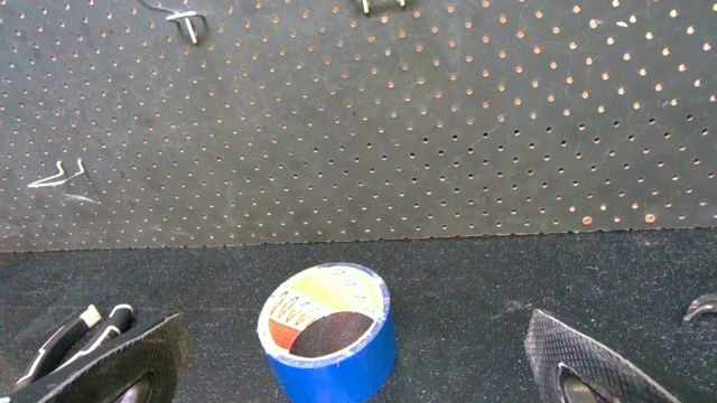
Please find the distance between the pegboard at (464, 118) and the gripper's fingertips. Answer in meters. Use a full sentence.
From the end effector fingertips to the pegboard at (464, 118) it is 0.25 meters.
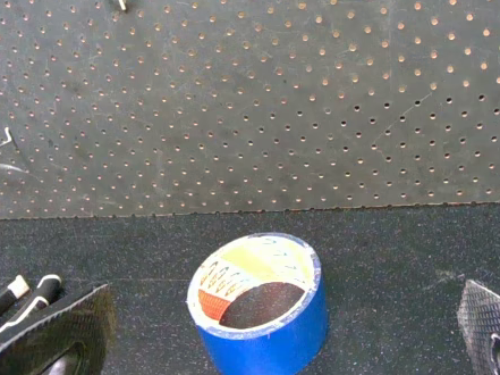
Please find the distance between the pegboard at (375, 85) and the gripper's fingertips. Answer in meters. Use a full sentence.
From the end effector fingertips to the pegboard at (375, 85) it is 0.25 meters.
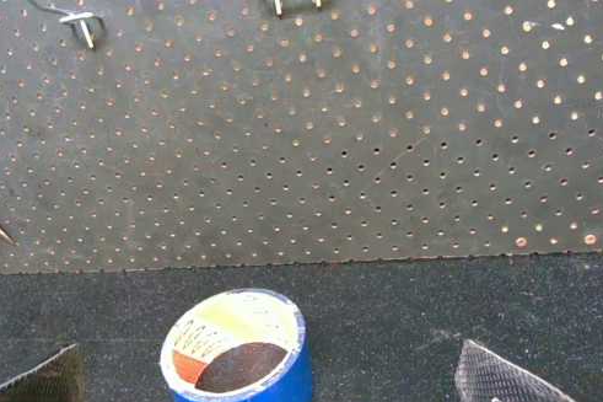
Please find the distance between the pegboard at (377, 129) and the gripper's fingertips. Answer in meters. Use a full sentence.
From the end effector fingertips to the pegboard at (377, 129) it is 0.25 meters.
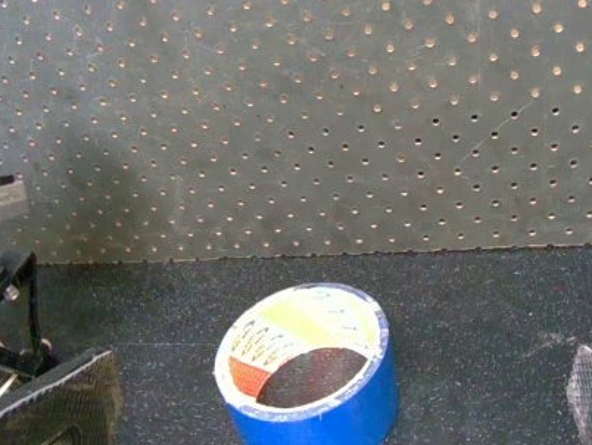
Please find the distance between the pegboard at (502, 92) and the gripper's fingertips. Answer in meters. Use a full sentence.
From the end effector fingertips to the pegboard at (502, 92) it is 0.26 meters.
